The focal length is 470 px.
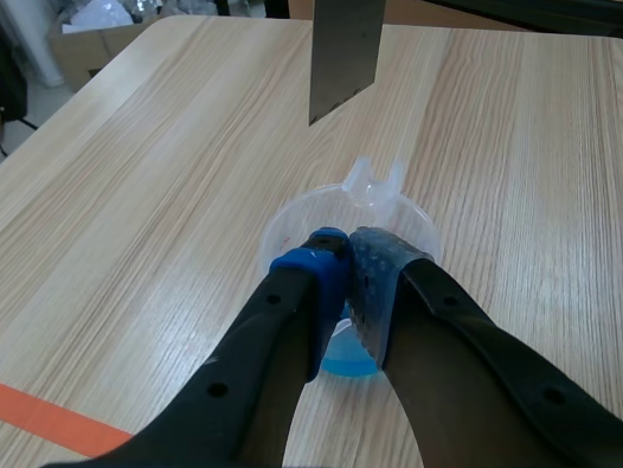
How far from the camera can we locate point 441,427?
0.290 feet

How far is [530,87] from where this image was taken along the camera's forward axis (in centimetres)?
47.3

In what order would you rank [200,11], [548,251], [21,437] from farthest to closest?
[200,11]
[548,251]
[21,437]

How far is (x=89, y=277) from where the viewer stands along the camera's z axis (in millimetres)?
359

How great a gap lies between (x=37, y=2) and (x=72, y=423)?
2317 millimetres

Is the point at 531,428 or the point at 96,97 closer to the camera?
the point at 531,428

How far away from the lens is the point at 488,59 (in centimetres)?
51.5

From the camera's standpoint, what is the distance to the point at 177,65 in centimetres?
57.5

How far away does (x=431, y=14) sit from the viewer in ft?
2.43

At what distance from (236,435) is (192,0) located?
245.8cm

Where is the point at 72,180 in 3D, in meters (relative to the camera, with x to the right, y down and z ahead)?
(-0.229, -0.051, 0.444)

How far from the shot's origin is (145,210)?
0.41 meters

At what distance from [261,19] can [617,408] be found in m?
0.59

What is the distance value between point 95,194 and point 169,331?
179 millimetres

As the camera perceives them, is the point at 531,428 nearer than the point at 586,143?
Yes

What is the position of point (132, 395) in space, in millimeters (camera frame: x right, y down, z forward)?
(-114, 103, 290)

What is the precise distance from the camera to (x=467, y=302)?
92mm

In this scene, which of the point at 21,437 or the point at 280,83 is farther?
the point at 280,83

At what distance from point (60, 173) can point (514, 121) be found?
437mm

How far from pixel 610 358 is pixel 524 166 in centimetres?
17.8

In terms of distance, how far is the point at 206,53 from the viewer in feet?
1.93

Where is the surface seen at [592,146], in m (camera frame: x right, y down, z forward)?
(0.243, -0.076, 0.407)

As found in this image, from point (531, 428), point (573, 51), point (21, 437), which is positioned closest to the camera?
point (531, 428)
